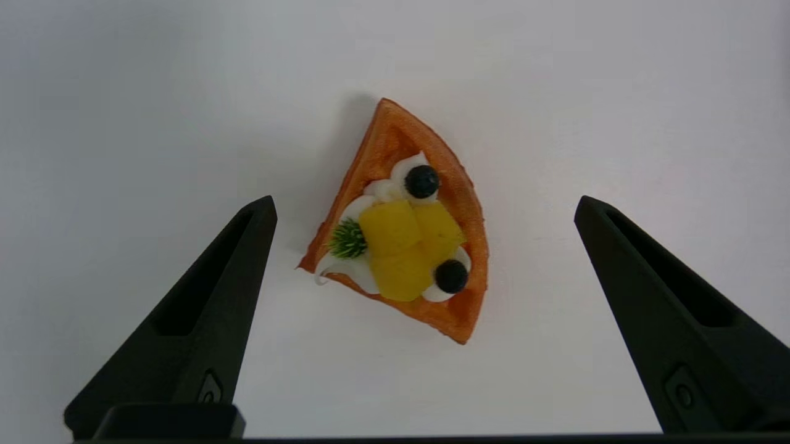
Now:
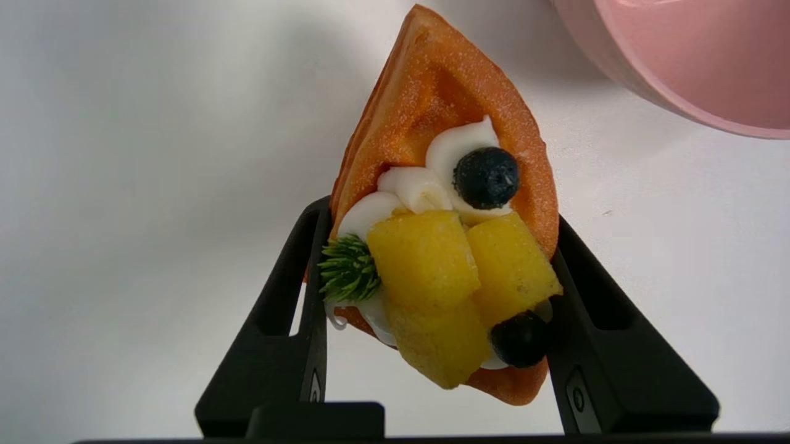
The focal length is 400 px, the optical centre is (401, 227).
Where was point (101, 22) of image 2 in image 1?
[526, 101]
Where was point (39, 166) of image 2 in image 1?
hidden
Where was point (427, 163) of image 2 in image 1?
moved
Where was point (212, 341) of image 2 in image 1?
[536, 383]
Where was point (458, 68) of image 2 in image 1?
moved
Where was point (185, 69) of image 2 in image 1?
[585, 143]
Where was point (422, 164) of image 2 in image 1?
moved
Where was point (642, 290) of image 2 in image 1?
out of view
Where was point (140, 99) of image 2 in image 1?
[539, 166]
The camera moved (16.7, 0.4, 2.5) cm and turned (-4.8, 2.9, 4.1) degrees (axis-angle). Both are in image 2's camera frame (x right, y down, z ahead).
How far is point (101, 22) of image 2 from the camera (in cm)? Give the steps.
Match in image 1: (526, 101)
Lens distortion: small
With the camera's turn undone = (526, 101) rotated by (4.8, -2.9, -4.1) degrees = (497, 57)
Parallax in x = 497 − 101 = 396 px
Pixels from centre = 497 − 401 = 96 px
Depth = (focal length × move right − pixels from centre × move ahead) / parallax = (400 × 16.7 − 96 × 2.5) / 396 = (6680 − 240) / 396 = 6440 / 396 = 16.3 cm
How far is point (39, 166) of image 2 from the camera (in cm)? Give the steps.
Match in image 1: hidden, so can't triangulate
Estimated depth ≈ 17.6 cm
